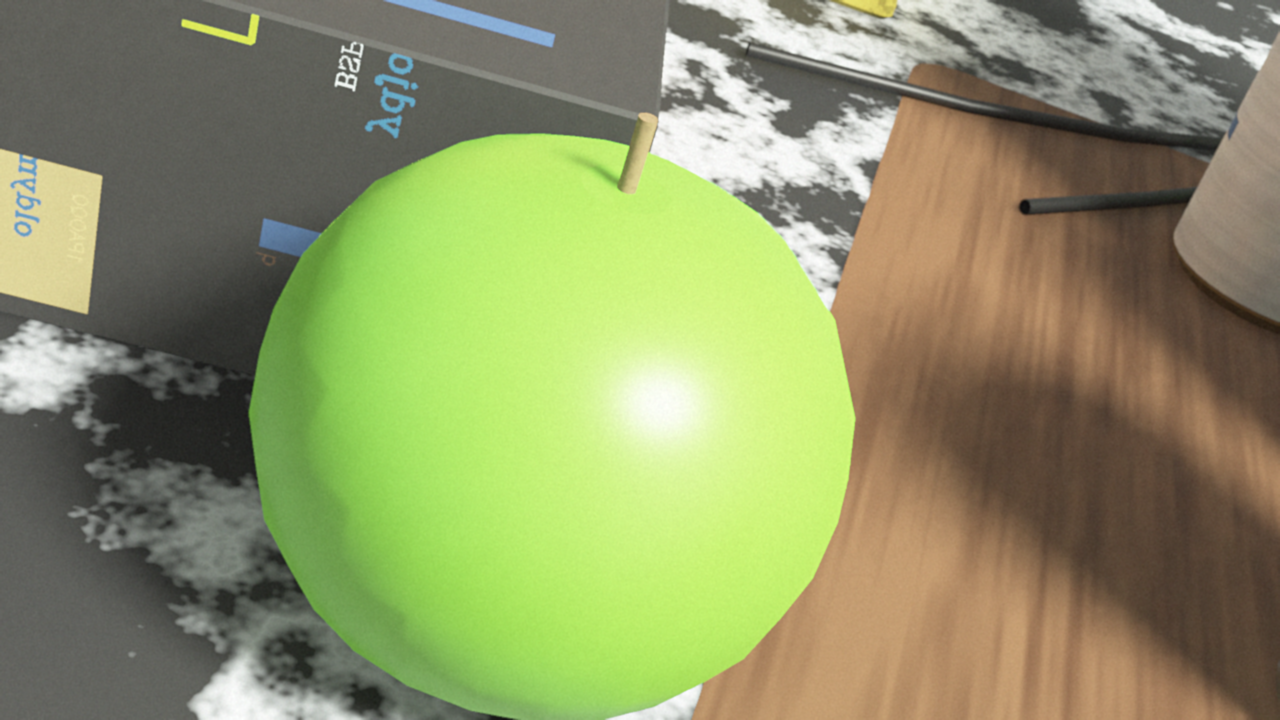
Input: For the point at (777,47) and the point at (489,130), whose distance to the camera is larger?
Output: The point at (777,47)
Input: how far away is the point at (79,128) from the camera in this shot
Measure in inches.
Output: 10.0in
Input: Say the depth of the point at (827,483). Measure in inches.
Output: 8.2in
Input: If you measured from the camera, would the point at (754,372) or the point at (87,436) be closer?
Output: The point at (754,372)
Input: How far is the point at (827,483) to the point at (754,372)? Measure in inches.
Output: 0.8in
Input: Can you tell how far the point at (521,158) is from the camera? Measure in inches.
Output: 8.2in
